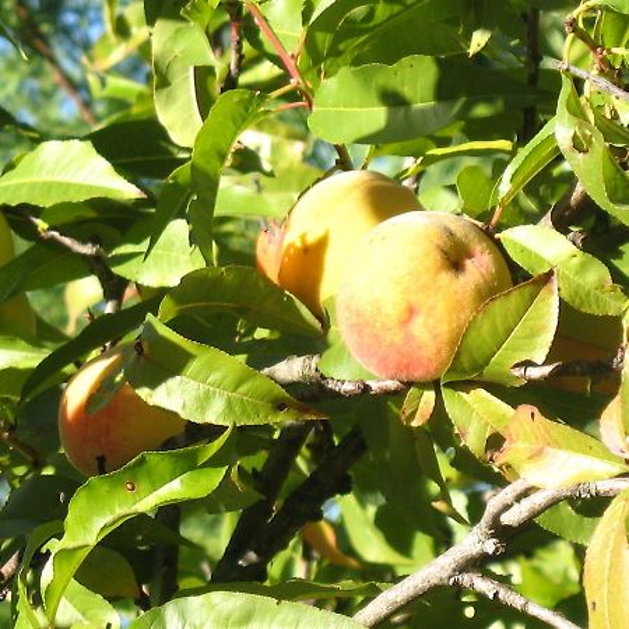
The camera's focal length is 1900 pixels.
The distance between the lens and the tree branch at 295,512 is 89.0 cm.
The distance between the lens and the ripening peach at 417,292 is 69.6 cm.
The distance between the lens and the green leaf at 410,98 is 77.7 cm.
The distance between the lens and the leaf with brown spots at 554,452 is 64.1 cm.
The distance between the lens and pixel 151,438 is 79.9 cm.
The distance between the lens and pixel 520,17 is 87.1 cm.
